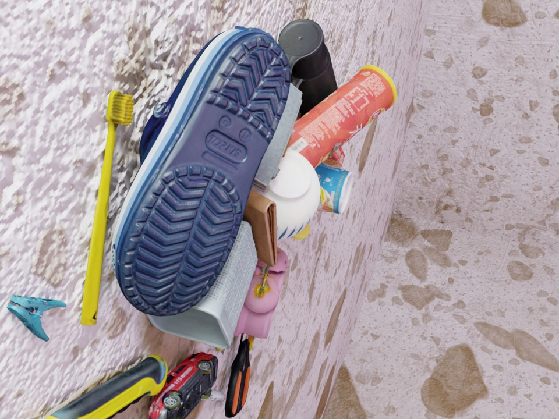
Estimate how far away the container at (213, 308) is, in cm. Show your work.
Edges: (151, 323), (250, 226)
Physical span across the view ≈ 14.3 cm
Apparent span = √((250 − 151)² + (323 − 226)²) = 139 px
Focal length ≈ 530 px
Depth = focal length × physical span ÷ apparent span = 530 × 14.3 ÷ 139 = 54.5 cm
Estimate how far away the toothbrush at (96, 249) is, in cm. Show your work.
Edges: (121, 92), (91, 325)
Physical span across the view ≈ 18.4 cm
Apparent span = √((121 − 91)² + (325 − 92)²) = 235 px
Depth = focal length × physical span ÷ apparent span = 530 × 18.4 ÷ 235 = 41.5 cm
